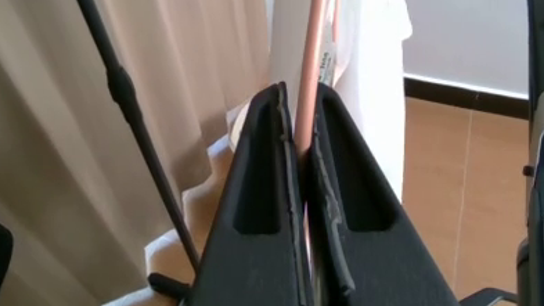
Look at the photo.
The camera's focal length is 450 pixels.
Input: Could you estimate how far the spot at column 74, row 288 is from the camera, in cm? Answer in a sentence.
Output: Seen from the camera, the spot at column 74, row 288 lies at a depth of 109.0 cm.
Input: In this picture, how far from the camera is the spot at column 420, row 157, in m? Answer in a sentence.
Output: Measured from the camera, the spot at column 420, row 157 is 1.528 m away.
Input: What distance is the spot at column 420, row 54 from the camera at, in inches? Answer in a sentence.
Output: The range from the camera to the spot at column 420, row 54 is 59.1 in.
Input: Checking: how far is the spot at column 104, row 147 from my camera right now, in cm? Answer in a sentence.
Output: The camera sees the spot at column 104, row 147 at a depth of 98.2 cm.
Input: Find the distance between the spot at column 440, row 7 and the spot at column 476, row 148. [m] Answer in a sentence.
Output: Measured in 3D, the distance from the spot at column 440, row 7 to the spot at column 476, row 148 is 0.501 m.
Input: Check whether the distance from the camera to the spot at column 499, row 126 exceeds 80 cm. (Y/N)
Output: Y
